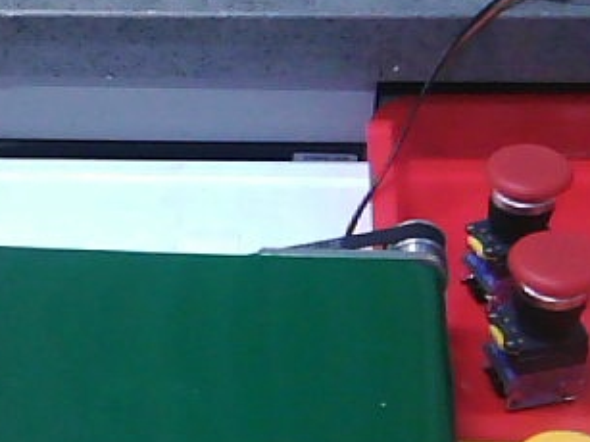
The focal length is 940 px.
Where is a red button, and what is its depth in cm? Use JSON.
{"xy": [527, 171], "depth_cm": 42.0}
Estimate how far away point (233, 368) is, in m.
0.360
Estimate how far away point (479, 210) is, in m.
0.522
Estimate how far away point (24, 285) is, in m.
0.397
